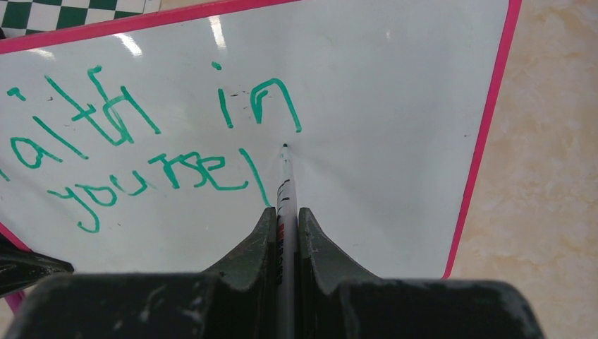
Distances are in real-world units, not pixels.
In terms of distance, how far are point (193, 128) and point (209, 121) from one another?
0.035 ft

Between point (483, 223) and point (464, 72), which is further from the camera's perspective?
point (483, 223)

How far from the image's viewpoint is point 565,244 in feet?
1.087

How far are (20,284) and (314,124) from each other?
26.9cm

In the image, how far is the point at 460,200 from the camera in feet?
0.745

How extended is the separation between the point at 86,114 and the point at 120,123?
1.8 cm

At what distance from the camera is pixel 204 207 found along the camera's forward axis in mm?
221

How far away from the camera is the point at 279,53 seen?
0.520 ft

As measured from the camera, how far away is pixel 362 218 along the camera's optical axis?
0.235 metres

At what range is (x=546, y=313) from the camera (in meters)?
0.322

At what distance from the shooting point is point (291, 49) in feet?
0.517

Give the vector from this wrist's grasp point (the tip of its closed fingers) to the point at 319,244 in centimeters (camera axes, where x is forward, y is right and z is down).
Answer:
(-5.5, 1.0, 0.2)

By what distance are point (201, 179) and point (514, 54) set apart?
1.281ft

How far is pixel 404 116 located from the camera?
184mm

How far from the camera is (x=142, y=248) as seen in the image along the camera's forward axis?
244 mm

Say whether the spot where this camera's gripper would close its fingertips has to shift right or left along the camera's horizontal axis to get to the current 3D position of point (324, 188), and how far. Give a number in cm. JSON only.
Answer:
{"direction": "right", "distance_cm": 2.2}

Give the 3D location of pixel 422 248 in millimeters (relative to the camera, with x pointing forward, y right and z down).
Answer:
(259, 105, 65)

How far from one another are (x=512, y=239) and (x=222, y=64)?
13.86 inches

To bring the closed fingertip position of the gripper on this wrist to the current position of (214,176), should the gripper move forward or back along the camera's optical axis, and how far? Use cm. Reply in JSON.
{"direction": "forward", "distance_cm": 5.5}

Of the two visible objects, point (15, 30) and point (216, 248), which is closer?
point (216, 248)

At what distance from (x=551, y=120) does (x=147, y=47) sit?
42.0cm

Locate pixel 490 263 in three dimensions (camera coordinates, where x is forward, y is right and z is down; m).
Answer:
(0.332, 0.210, 0.100)

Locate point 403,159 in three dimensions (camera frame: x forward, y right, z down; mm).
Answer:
(204, 69, -8)

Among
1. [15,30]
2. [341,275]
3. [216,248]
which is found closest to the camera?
[341,275]

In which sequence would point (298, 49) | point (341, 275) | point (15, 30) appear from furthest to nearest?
point (15, 30) → point (298, 49) → point (341, 275)

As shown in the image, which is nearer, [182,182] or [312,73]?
[312,73]

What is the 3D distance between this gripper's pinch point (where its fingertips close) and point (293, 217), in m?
0.028
